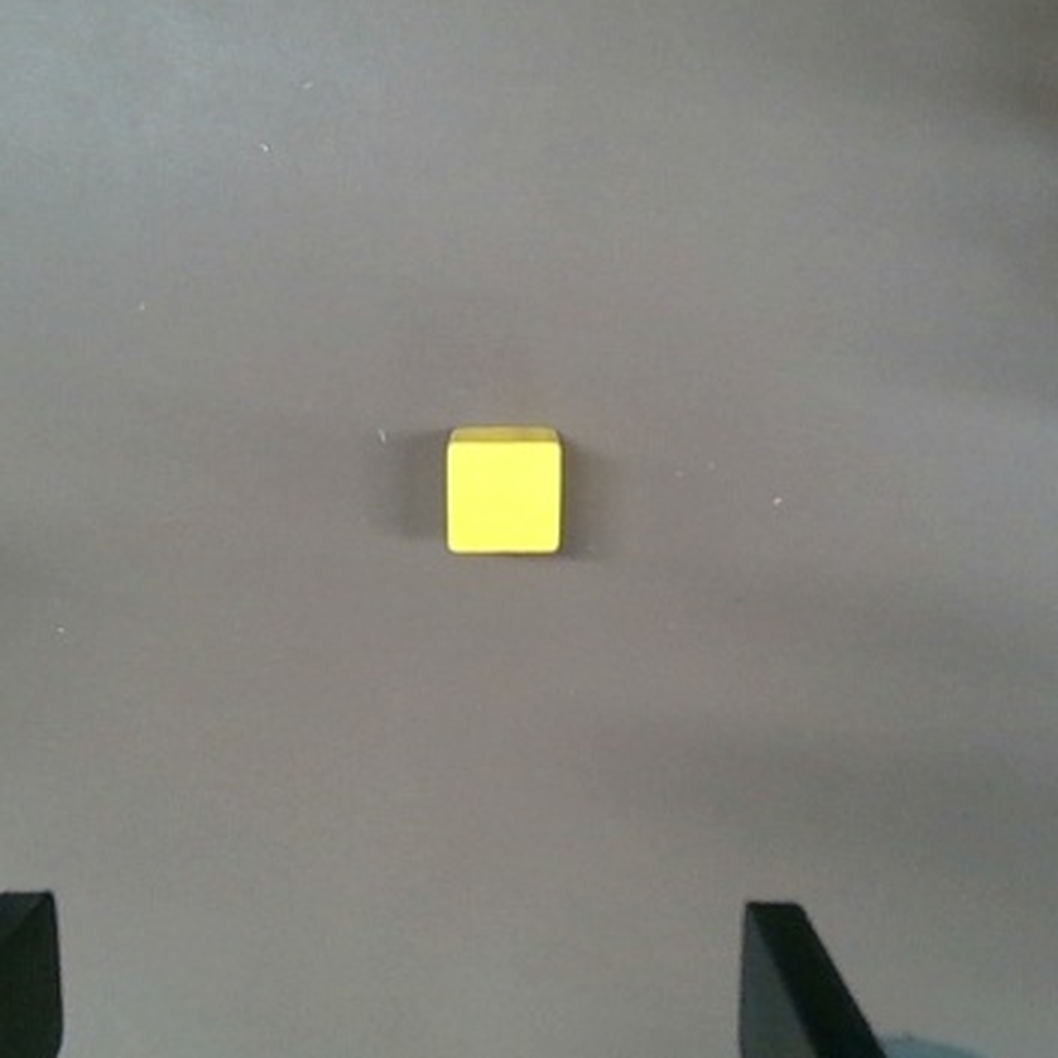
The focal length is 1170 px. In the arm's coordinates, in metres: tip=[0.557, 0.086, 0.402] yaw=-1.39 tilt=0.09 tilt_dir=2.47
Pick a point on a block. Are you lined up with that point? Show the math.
Block: pixel (506, 491)
Where the gripper would land: (508, 500)
Gap right in the picture ≈ -0.001 m
Gap up in the picture ≈ 0.004 m
Picture right, in the arm's axes = (cos(yaw), sin(yaw)) = (cos(-1.39), sin(-1.39)) = (0.180, -0.984)
Picture up, in the arm's axes = (-sin(yaw), cos(yaw)) = (0.984, 0.180)
Move = gap right · picture right + gap up · picture up = -0.001 · (0.180, -0.984) + 0.004 · (0.984, 0.180) = (0.004, 0.002) m
New position = tip + move = (0.557, 0.086) + (0.004, 0.002) = (0.561, 0.088) m
Length of the move = √(0.004² + 0.002²) = 0.004 m
Lined up (within 0.02 m)? 0.004 < 0.02, so yes
